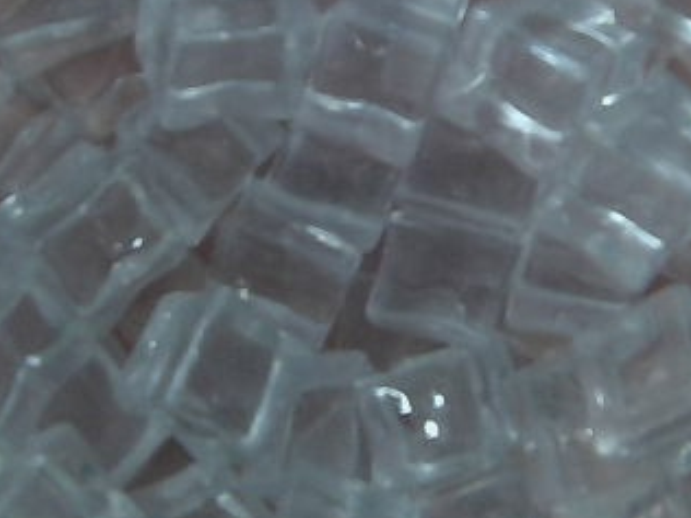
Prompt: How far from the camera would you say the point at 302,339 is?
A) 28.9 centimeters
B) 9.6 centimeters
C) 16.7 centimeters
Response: C) 16.7 centimeters

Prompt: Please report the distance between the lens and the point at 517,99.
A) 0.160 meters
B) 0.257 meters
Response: A) 0.160 meters

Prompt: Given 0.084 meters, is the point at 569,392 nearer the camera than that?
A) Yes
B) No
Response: B) No

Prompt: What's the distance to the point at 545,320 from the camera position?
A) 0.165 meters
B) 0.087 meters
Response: A) 0.165 meters

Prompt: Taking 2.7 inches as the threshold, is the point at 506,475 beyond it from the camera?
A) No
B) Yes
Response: B) Yes

